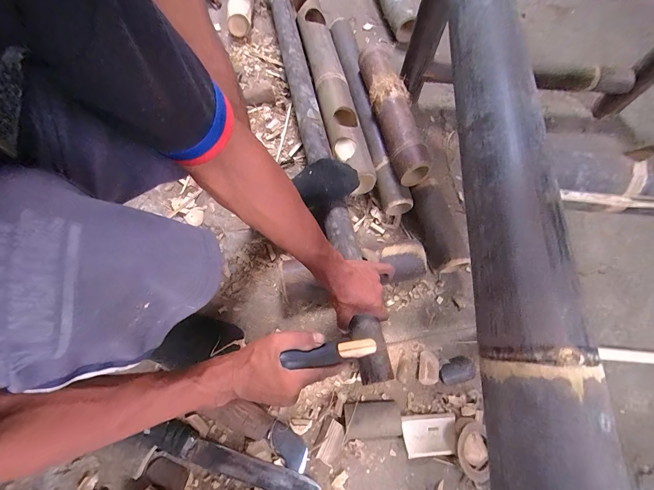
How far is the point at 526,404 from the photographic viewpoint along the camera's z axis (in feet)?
0.65

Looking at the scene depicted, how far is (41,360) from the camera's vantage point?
0.17 metres

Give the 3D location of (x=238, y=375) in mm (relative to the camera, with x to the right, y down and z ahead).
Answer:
(-105, 154, 353)

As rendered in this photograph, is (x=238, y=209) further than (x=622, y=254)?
No

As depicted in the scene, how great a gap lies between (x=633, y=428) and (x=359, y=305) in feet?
1.78

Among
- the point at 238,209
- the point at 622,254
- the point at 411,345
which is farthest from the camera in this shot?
the point at 622,254

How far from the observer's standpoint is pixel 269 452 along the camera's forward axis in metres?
0.49

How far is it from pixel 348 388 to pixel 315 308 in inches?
6.08

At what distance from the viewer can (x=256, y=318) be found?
22.48 inches

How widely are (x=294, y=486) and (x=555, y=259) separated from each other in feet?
1.64

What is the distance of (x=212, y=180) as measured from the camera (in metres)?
0.33

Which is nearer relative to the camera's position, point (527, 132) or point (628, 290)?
point (527, 132)

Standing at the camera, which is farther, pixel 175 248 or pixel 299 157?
pixel 299 157

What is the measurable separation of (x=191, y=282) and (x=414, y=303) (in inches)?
18.80

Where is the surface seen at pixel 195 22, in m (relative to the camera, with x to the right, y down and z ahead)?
(-0.138, -0.235, 0.315)

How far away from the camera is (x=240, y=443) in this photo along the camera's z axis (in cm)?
49.6

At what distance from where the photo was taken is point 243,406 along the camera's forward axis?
19.28 inches

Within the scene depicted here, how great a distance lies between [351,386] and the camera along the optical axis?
53.7cm

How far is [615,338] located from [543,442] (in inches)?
23.25

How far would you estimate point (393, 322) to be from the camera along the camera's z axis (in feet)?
1.89

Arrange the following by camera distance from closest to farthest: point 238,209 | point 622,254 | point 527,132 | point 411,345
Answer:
1. point 527,132
2. point 238,209
3. point 411,345
4. point 622,254

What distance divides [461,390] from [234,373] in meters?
0.41

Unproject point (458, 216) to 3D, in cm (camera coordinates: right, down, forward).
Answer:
(29.7, -6.4, 67.8)
